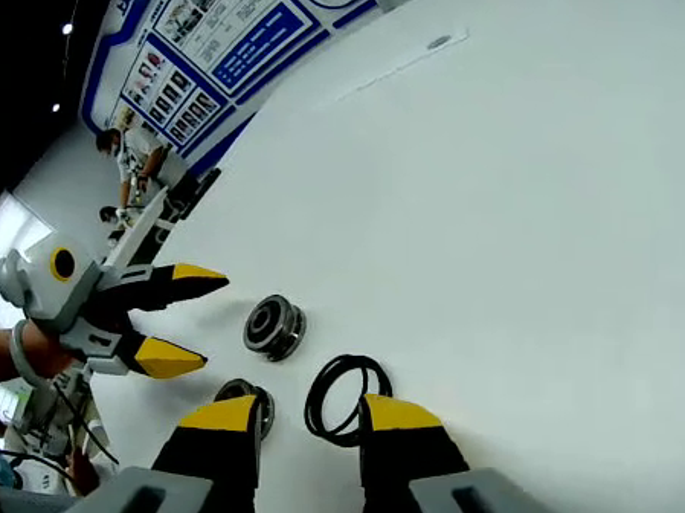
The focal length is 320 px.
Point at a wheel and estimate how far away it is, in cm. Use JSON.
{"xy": [275, 329], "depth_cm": 19.0}
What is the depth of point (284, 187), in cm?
38.4
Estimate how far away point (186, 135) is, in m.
3.257
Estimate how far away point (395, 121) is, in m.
0.292
